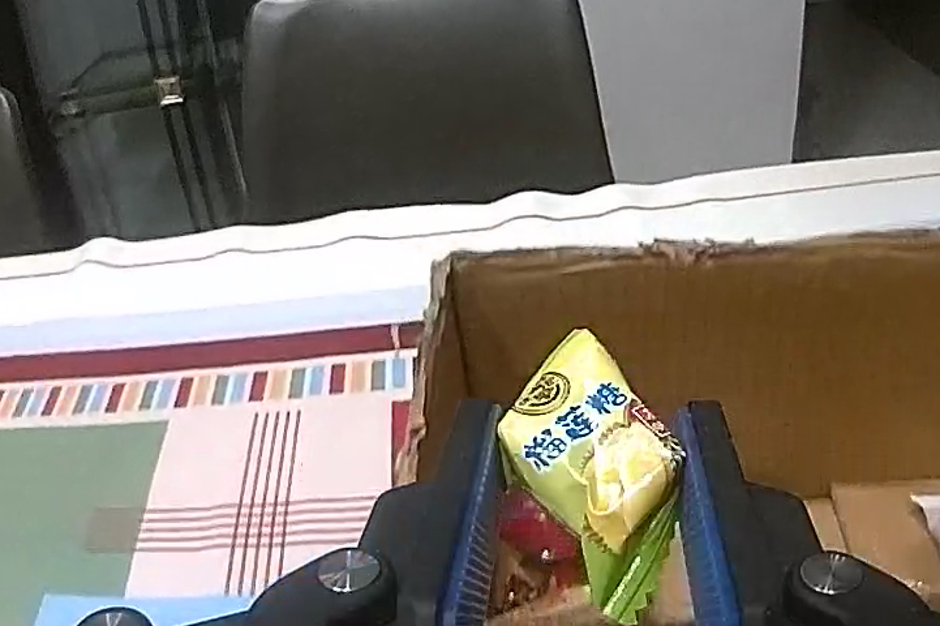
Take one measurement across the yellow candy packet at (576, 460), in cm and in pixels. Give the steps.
True size ≈ 2.0 cm
Opposite edges: (538, 499), (637, 401)
Size in pixels = √((637 - 538)² + (499 - 401)²) = 139 px
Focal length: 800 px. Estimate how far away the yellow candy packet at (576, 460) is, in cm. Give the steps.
Distance from the camera = focal length × true size / size in pixels = 800 × 2.0 / 139 = 11.5 cm
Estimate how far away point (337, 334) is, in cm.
47.4
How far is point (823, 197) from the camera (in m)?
0.603
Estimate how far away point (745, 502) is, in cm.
9.1
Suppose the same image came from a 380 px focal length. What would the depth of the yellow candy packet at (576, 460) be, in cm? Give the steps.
Distance from the camera = focal length × true size / size in pixels = 380 × 2.0 / 139 = 5.5 cm
